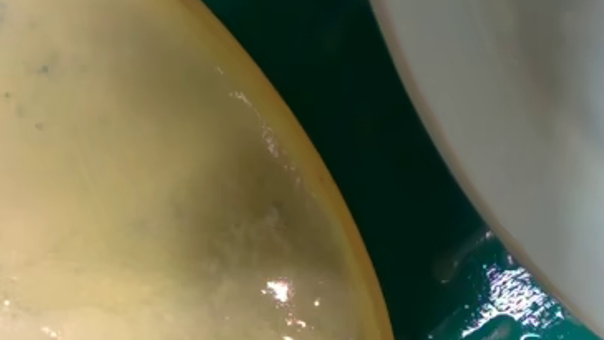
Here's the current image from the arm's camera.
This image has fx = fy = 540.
How far into the scene is the wet plate at (80, 238), counting from the camera?
0.101 metres

Is the plates at (593, 246) more than 0.1 metres from where the picture was taken?
No

Taking depth into account, what's the distance between the wet plate at (80, 238) and the plates at (593, 246)?
0.086 metres

